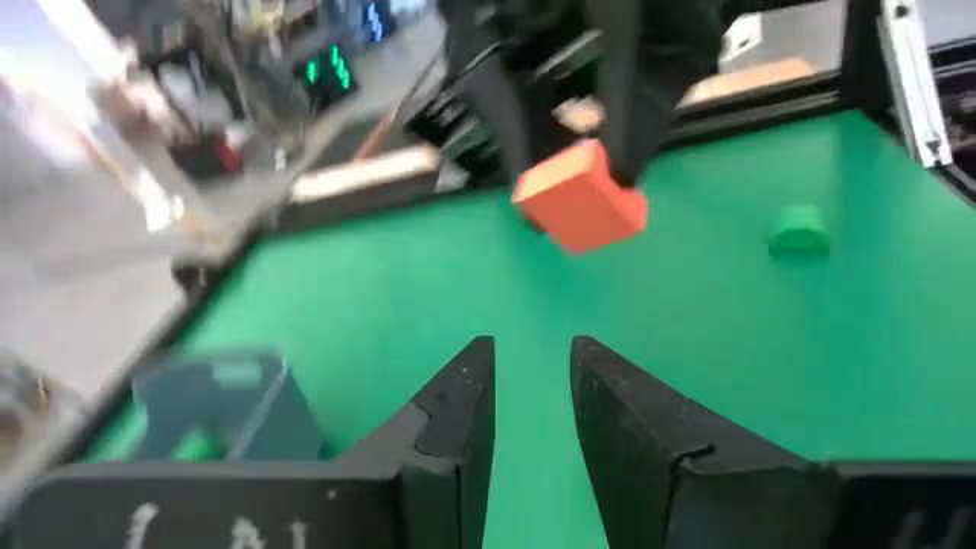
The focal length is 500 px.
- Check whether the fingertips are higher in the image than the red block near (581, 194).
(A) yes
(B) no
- (B)
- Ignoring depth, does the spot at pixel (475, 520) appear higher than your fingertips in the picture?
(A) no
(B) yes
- (A)
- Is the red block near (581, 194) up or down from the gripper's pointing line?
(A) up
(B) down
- (A)
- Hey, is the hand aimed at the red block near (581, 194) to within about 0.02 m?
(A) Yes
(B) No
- (B)
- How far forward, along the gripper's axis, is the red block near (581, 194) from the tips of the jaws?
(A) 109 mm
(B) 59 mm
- (B)
